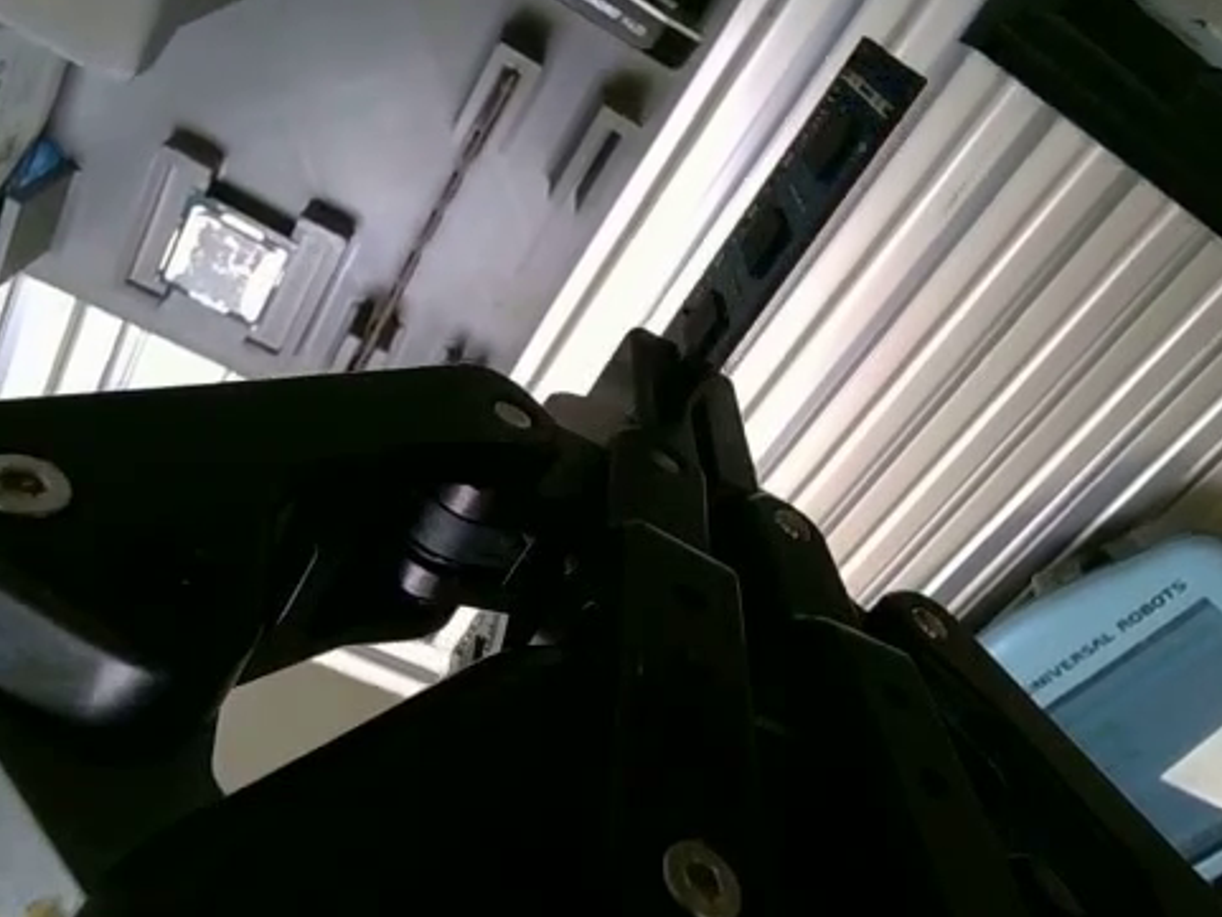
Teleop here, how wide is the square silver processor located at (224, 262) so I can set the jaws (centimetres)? 3.5 cm.
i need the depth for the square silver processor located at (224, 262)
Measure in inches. 13.2 in.
